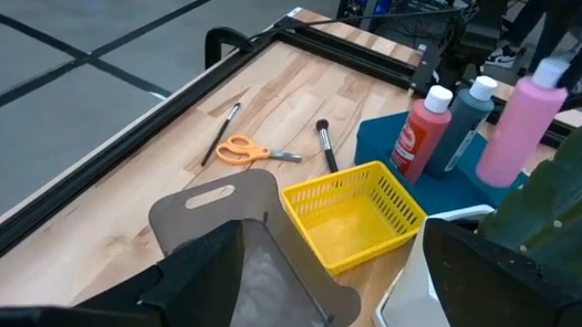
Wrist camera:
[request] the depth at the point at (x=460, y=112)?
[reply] The point at (x=460, y=112) sits about 18.8 in away.
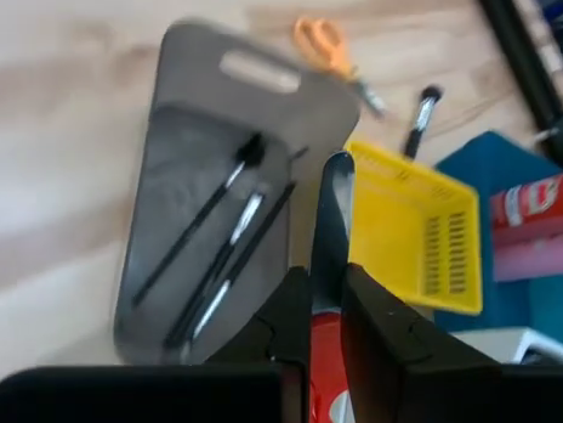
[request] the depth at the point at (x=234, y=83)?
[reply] The point at (x=234, y=83) sits about 10.8 in away.
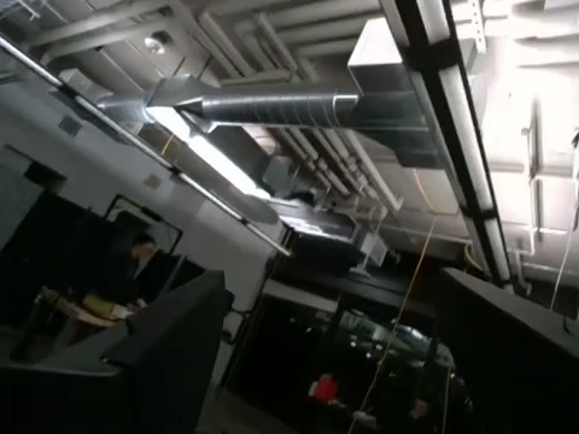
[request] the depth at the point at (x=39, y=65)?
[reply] The point at (x=39, y=65) sits about 135.7 in away.
